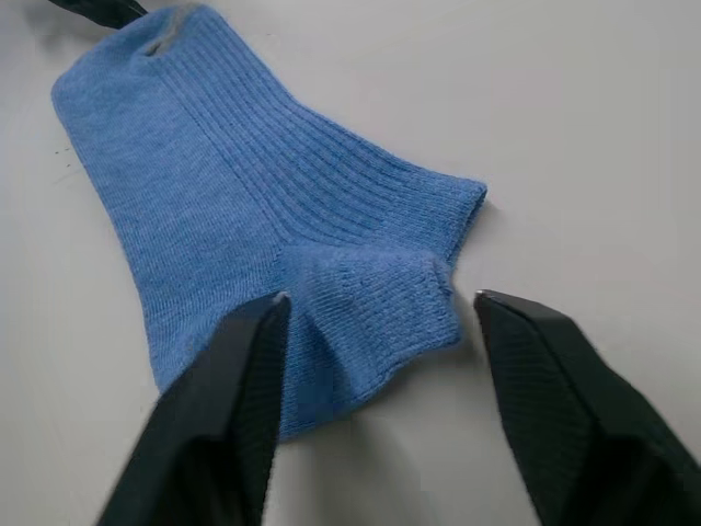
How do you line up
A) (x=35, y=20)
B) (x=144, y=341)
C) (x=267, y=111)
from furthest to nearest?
(x=35, y=20) > (x=267, y=111) > (x=144, y=341)

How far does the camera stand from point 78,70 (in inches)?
7.29

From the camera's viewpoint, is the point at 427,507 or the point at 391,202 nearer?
the point at 427,507

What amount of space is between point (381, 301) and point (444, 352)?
0.061 feet

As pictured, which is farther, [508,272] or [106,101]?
[106,101]

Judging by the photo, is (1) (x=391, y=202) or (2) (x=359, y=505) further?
(1) (x=391, y=202)

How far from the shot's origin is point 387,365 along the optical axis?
100 mm

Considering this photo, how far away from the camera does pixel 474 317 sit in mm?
101

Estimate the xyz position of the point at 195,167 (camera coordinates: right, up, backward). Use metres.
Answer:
(-0.054, 0.034, -0.151)

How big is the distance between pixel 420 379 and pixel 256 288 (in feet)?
0.171

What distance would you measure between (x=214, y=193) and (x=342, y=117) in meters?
0.049

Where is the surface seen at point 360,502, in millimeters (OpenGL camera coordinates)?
(3, -54, -97)

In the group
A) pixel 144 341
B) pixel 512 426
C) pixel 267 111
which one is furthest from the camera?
pixel 267 111

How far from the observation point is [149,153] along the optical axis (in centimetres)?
16.1

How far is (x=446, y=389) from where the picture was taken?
0.098m

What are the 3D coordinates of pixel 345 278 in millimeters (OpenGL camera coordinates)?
(-1, -4, -103)

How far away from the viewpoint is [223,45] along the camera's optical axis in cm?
16.7

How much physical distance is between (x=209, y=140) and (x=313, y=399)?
4.00 inches

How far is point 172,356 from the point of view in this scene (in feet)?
0.388

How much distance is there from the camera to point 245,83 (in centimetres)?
15.6

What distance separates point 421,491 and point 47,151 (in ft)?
0.614

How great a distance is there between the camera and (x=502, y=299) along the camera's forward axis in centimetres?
9.1

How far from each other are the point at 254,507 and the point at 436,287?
0.057m
